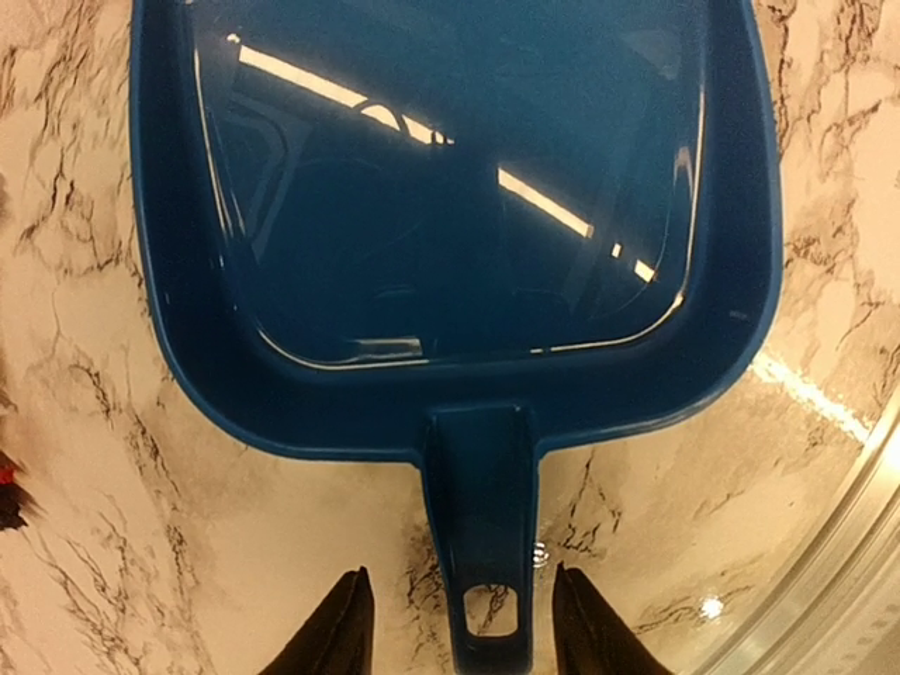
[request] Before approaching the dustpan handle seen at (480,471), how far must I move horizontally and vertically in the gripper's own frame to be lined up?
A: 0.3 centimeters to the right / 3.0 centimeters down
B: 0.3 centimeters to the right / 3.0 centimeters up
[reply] B: 0.3 centimeters to the right / 3.0 centimeters up
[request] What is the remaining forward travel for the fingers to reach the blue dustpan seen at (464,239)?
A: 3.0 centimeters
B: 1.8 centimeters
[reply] A: 3.0 centimeters
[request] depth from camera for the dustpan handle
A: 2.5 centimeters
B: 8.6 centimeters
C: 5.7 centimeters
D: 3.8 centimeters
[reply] B: 8.6 centimeters
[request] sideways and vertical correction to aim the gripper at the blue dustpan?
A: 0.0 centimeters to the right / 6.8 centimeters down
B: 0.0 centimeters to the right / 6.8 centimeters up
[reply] B: 0.0 centimeters to the right / 6.8 centimeters up
